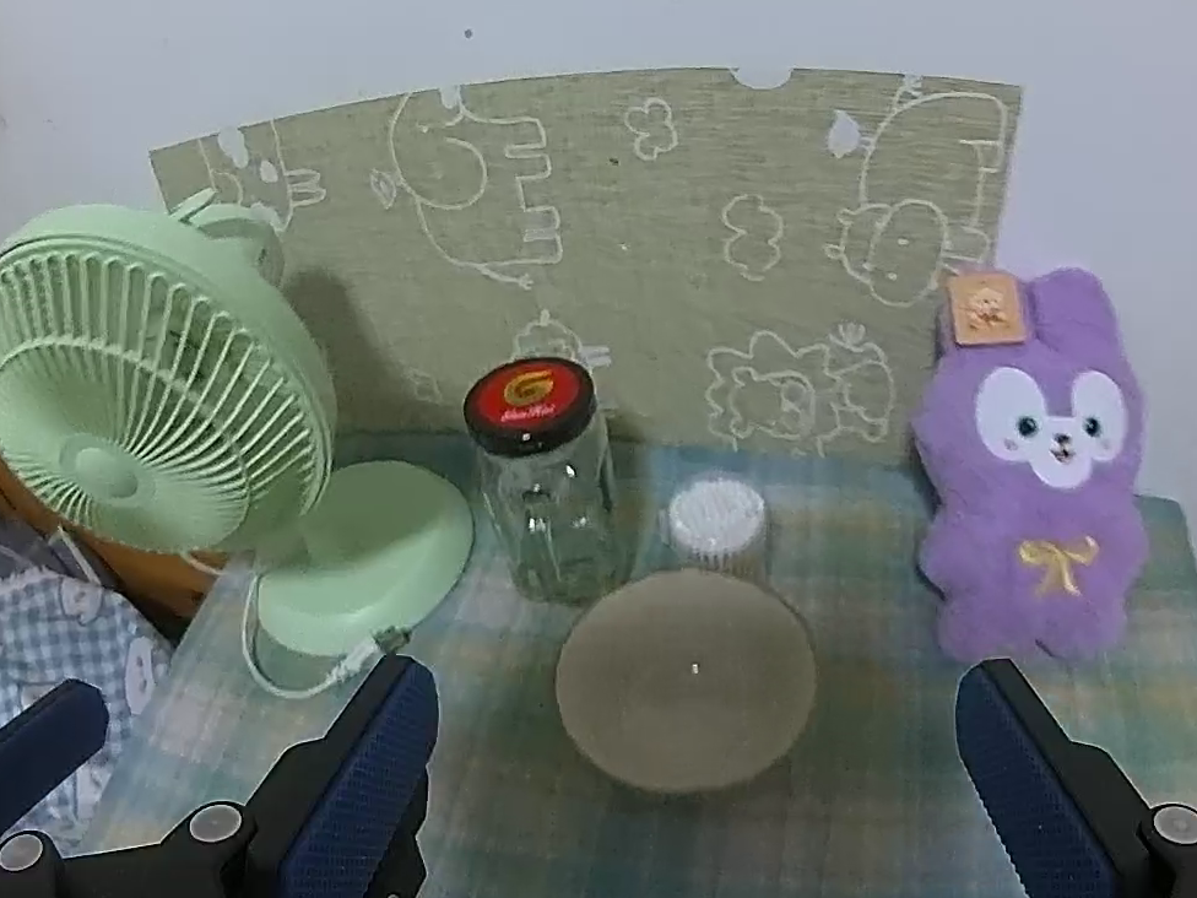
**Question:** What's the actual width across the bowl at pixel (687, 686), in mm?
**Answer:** Around 126 mm

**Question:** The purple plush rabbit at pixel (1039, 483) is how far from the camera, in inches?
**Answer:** Around 14.5 in

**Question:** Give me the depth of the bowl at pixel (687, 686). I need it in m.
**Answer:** Around 0.379 m

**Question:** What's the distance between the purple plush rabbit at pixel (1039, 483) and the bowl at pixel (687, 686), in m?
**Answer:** Around 0.212 m

